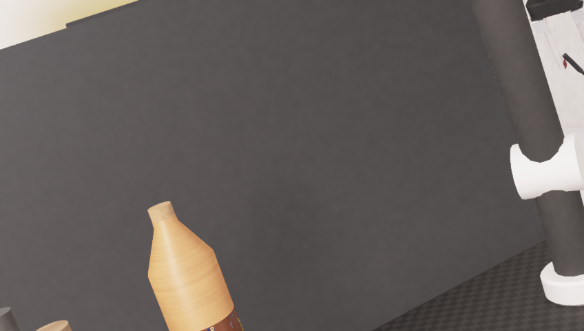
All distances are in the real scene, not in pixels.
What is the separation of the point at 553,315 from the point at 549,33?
0.642 m

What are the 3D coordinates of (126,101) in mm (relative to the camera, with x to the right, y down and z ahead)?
(-272, -106, 1279)

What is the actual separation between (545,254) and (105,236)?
27.82 inches

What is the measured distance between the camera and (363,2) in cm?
142.9

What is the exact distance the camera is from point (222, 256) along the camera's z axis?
4.464ft

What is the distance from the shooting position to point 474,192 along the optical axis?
1551 mm

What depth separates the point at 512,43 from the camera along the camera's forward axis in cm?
93.8

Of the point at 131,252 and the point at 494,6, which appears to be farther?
the point at 131,252

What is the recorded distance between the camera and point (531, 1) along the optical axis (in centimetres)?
144.4

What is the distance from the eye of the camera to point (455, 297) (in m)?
1.181

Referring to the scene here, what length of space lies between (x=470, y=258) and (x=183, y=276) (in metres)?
0.784

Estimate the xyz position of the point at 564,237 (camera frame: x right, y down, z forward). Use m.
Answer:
(0.360, 0.095, 1.030)

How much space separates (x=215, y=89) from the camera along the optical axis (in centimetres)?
133.4

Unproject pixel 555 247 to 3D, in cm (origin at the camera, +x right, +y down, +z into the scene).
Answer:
(35.3, 10.9, 104.4)

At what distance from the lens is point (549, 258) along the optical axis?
1203 mm

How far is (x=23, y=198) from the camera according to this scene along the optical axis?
4.032 feet

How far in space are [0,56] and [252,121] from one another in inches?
16.65

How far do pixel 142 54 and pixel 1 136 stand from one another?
0.258 metres

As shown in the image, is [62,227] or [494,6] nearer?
[494,6]

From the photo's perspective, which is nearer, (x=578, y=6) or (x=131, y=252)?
(x=131, y=252)

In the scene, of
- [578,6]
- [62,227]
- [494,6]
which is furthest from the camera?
[578,6]

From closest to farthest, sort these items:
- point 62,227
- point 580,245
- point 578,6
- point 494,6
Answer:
point 494,6
point 580,245
point 62,227
point 578,6

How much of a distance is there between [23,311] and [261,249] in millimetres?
409
